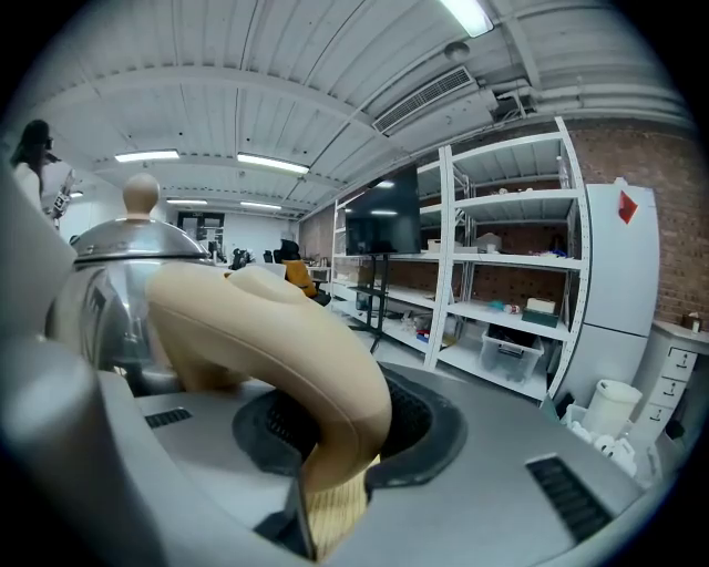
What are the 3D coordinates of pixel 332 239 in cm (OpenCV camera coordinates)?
(-47.1, -105.2, 425.2)

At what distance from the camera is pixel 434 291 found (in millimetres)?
1954

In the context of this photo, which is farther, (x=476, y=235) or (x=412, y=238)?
(x=476, y=235)

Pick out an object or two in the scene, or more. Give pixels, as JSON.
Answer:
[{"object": "kettle handle", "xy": [276, 332]}]

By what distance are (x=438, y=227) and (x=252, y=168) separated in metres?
3.541

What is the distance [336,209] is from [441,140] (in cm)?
192.2

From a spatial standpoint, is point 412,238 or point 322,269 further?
point 322,269

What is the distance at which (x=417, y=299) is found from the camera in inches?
59.29

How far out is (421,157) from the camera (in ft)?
6.698

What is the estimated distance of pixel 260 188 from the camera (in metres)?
4.078

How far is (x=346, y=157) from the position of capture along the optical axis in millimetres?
2788

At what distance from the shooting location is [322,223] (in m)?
4.774

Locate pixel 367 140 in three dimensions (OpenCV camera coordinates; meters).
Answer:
(0.261, -2.266, 2.239)

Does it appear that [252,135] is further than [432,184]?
Yes

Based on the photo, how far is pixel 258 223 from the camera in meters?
5.125

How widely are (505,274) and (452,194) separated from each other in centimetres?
93.9

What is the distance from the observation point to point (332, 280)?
2.841 metres

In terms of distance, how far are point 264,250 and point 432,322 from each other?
219.46 inches
